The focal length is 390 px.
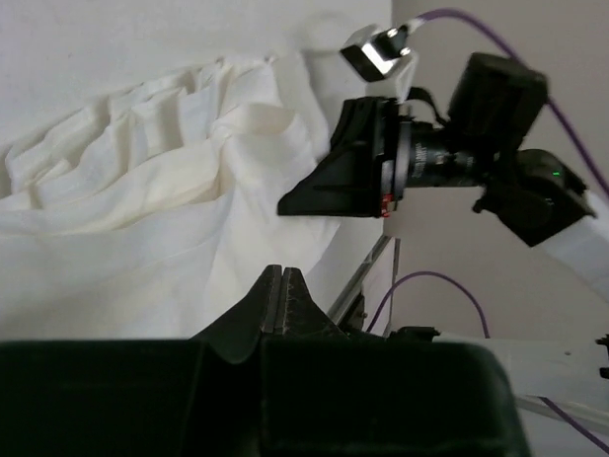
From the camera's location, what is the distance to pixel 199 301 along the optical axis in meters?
0.275

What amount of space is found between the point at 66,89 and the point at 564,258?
40.4 cm

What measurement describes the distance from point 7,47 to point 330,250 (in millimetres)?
404

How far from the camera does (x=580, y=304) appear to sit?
27.88 inches

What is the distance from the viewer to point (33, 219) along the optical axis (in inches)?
6.65

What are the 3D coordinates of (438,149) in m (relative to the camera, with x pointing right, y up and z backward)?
(0.118, 0.069, -0.343)

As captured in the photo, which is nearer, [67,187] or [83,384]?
[83,384]

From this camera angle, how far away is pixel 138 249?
0.220m

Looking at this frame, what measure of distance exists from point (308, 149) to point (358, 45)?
0.098 m

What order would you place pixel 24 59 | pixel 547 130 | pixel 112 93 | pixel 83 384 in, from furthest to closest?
pixel 547 130 > pixel 112 93 > pixel 24 59 > pixel 83 384

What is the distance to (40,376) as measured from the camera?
32mm

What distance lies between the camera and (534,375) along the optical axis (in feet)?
1.461

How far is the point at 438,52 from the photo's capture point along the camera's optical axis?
658 mm

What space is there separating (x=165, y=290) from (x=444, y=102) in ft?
2.008

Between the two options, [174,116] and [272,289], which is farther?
[174,116]

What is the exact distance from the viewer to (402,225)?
2.682ft

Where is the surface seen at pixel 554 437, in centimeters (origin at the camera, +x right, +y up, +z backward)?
(44.5, -37.3, -68.8)

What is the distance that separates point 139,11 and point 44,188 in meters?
0.108

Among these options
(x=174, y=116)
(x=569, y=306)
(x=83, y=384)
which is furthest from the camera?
(x=569, y=306)

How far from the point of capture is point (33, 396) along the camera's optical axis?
3.1cm

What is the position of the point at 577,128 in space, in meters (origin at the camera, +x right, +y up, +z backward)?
(0.427, 0.156, -0.608)

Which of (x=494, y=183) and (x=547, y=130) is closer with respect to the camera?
(x=494, y=183)

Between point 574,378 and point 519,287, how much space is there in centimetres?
35.3
